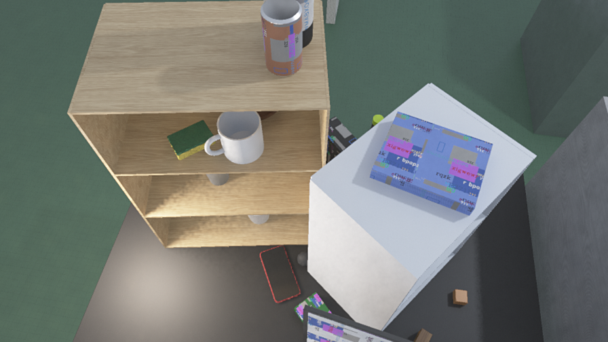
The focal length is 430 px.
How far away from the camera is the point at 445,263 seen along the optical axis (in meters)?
1.20

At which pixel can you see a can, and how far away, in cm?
(282, 36), 68.8 cm

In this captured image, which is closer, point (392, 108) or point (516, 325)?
point (516, 325)

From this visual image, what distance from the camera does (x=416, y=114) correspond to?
33.78 inches

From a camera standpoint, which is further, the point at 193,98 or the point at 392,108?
the point at 392,108

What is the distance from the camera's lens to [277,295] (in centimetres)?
115.9

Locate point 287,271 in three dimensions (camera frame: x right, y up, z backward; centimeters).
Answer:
(-4.6, -27.6, -119.4)

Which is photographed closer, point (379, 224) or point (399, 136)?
point (379, 224)

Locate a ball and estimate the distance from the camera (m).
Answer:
(302, 258), 1.181 m

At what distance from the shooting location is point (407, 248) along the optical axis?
2.329ft

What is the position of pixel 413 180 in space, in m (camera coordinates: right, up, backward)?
(0.189, -0.017, -0.744)

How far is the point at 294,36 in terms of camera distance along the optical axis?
2.287 feet

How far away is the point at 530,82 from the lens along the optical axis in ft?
7.82

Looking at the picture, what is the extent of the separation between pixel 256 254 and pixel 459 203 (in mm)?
667

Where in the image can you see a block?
[460,296]

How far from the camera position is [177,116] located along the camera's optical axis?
0.98 metres

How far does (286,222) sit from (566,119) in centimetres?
164.1

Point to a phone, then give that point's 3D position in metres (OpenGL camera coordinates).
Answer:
(279,274), at (-0.066, -0.285, -1.189)

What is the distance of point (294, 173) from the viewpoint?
1.13 meters

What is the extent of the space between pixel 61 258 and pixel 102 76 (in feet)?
4.70

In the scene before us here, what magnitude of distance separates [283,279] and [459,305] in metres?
0.48
